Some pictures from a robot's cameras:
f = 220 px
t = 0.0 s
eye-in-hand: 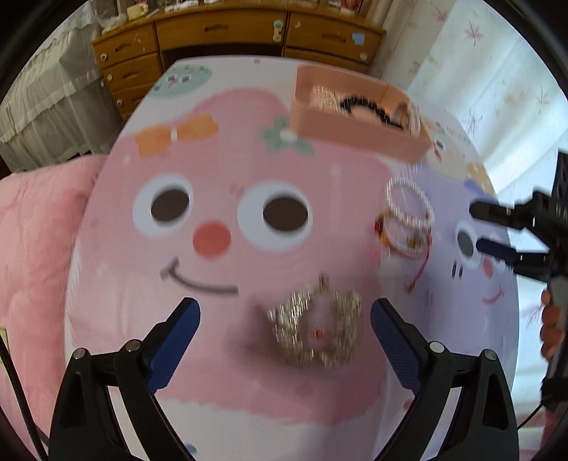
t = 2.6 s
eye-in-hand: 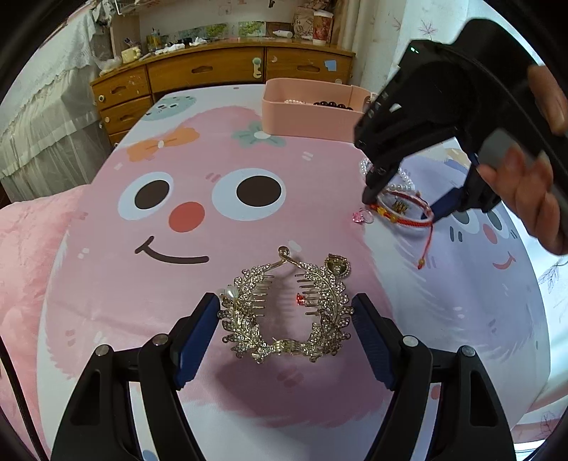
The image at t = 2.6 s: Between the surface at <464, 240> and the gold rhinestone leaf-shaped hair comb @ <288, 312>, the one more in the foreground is the gold rhinestone leaf-shaped hair comb @ <288, 312>.
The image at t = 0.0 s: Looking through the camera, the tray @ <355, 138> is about 22.8 cm away.
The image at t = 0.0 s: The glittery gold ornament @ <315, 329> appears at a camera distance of 16.9 cm.
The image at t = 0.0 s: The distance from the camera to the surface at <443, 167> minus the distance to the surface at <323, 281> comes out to 8.1 cm.
